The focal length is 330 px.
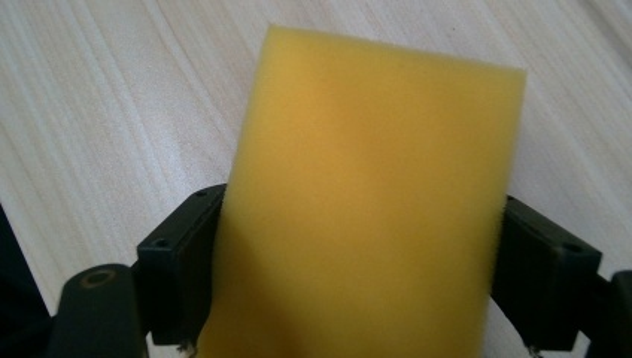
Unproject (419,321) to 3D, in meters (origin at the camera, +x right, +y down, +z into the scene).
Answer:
(0.025, 0.034, 0.077)

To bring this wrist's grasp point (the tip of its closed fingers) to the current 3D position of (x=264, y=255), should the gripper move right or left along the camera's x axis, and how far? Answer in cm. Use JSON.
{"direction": "left", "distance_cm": 2.1}

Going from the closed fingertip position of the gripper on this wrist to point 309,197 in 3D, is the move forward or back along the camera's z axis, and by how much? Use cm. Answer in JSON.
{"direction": "back", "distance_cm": 3.4}

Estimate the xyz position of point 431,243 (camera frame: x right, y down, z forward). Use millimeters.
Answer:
(28, 16, 77)

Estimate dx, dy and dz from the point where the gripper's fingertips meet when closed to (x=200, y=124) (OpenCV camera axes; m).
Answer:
(-0.051, -0.026, 0.006)

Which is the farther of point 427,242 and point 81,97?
point 81,97

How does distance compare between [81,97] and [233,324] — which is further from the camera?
[81,97]

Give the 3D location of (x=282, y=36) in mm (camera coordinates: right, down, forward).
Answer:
(-9, -37, 84)

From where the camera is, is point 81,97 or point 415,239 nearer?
point 415,239

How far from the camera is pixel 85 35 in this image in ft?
0.410

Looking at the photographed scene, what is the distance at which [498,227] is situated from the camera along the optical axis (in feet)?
0.263

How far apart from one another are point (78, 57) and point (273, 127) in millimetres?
98

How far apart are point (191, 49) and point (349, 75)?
72mm

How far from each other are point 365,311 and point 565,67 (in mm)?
108

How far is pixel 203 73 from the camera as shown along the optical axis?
0.120 m

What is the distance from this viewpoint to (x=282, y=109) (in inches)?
3.19

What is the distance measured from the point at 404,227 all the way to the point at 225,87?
0.082 m

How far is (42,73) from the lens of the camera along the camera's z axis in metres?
0.125

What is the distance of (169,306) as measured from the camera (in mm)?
67

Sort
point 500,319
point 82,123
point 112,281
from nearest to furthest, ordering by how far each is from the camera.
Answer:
point 112,281 → point 500,319 → point 82,123

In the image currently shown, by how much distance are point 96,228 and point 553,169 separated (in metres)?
0.163

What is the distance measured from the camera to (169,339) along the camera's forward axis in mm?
69

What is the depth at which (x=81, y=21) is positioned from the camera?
125mm

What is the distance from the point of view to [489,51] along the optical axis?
114mm

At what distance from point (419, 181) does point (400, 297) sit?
28mm

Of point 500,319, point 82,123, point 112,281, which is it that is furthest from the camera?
point 82,123

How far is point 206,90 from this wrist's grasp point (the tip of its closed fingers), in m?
0.063
